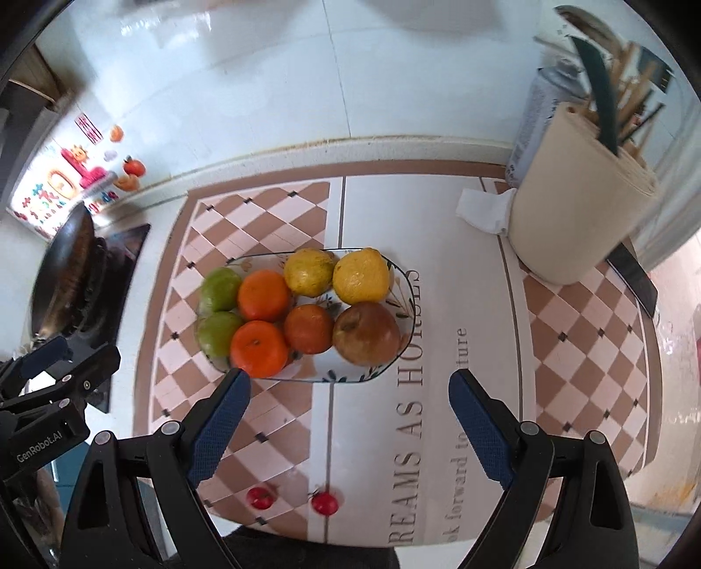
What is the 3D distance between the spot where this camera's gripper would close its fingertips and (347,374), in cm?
15.9

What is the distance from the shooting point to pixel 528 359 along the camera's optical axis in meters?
0.274

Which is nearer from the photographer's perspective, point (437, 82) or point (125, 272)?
point (437, 82)

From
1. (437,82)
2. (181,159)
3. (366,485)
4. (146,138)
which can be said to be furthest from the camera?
(181,159)

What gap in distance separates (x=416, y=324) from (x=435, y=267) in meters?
0.081

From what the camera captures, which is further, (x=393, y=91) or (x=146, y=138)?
(x=146, y=138)

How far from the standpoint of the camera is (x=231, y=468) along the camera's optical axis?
0.273 metres

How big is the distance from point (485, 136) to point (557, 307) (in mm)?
292

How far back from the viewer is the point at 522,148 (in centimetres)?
29.0

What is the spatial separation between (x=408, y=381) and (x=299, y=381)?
0.121 metres

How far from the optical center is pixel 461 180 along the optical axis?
1.248ft

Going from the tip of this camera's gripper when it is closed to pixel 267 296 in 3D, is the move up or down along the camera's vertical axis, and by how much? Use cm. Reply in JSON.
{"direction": "up", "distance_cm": 3.7}

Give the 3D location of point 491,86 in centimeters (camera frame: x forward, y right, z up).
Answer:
(25.6, 20.3, 30.1)

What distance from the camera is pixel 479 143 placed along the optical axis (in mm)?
358

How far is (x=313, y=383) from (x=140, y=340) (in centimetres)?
32.2

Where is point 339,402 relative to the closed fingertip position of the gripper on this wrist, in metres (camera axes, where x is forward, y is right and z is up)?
(0.162, -0.012, -0.083)

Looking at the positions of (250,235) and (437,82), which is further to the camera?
(250,235)

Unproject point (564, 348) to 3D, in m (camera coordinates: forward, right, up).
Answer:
(0.268, 0.282, -0.066)

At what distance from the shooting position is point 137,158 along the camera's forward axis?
36.3 centimetres

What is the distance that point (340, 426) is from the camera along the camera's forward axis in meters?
0.281

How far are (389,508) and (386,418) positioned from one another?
0.372 feet

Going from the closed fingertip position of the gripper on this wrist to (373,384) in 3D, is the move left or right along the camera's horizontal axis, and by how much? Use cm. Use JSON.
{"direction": "right", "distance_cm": 2.7}

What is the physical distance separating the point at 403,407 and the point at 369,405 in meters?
0.037

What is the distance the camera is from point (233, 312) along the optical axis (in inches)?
12.48

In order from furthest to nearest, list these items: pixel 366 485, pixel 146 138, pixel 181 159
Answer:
1. pixel 181 159
2. pixel 146 138
3. pixel 366 485

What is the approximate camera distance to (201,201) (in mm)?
450

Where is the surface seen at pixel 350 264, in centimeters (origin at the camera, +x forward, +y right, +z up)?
(27.6, 0.2, 3.4)
